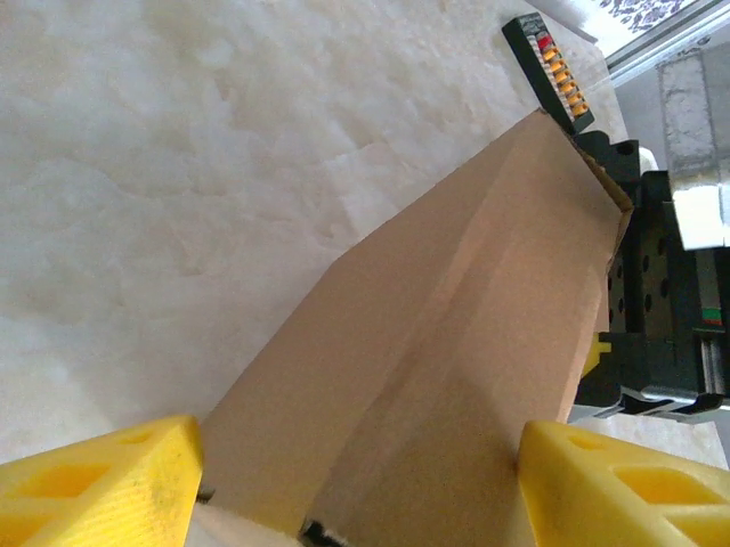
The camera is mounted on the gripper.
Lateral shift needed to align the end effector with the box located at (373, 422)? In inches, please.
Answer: 0.1in right
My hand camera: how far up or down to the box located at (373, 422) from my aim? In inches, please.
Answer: 0.3in up
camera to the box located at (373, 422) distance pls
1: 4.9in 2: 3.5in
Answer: 2
